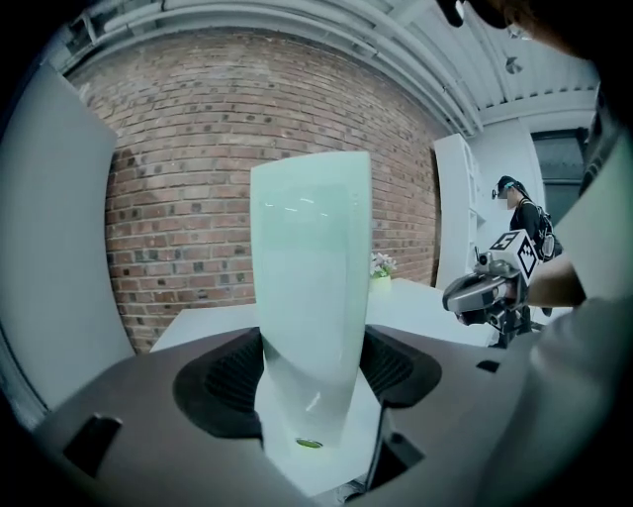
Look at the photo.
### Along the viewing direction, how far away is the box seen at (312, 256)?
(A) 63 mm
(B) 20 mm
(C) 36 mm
A

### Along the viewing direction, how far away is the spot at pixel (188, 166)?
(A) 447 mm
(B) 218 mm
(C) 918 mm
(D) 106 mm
A

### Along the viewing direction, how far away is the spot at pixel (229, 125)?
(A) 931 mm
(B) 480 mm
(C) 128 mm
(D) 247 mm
B

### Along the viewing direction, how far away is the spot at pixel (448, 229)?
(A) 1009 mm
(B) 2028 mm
A

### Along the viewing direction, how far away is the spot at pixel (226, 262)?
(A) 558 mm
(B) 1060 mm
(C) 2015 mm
A

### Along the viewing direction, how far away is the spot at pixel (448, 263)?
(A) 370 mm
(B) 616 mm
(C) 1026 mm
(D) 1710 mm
C

